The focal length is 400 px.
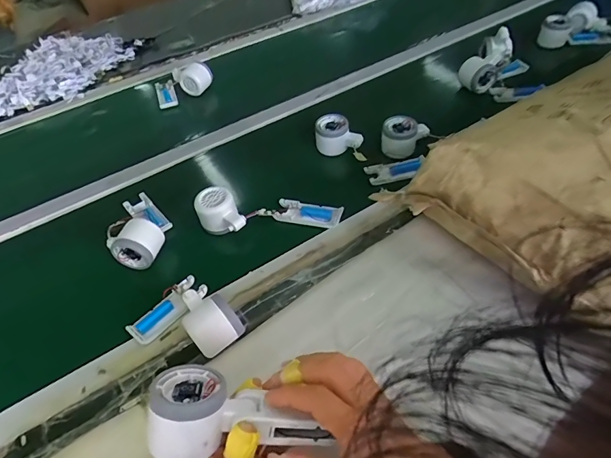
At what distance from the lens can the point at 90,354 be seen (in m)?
0.75

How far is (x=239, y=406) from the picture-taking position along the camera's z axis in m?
0.33

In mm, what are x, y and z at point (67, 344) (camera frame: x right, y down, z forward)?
(-432, 210, 736)

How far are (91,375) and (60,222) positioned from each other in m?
0.38

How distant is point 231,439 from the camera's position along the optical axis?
30.0cm

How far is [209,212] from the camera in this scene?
59.4 centimetres

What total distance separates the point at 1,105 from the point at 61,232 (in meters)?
0.38

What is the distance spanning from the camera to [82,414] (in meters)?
0.45

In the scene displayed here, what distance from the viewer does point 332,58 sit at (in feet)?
4.86

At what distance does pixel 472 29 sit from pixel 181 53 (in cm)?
72.5

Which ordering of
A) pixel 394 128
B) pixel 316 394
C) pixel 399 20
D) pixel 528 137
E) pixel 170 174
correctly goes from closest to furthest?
pixel 316 394 < pixel 528 137 < pixel 394 128 < pixel 170 174 < pixel 399 20

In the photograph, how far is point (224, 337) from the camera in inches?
18.26

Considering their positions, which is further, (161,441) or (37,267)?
(37,267)

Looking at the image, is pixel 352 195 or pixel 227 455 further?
pixel 352 195

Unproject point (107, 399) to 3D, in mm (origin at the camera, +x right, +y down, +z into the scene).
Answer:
(-227, 195, 463)

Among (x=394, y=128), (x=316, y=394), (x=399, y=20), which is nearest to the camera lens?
(x=316, y=394)

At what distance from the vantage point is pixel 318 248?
0.57m

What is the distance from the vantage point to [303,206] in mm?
624

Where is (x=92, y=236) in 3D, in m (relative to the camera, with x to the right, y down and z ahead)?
(-0.404, 0.015, 0.767)

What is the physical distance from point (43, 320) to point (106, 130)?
0.43 metres

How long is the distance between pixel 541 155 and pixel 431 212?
0.15 meters

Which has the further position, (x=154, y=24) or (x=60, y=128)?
(x=154, y=24)

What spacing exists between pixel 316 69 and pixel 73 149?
93.5 centimetres
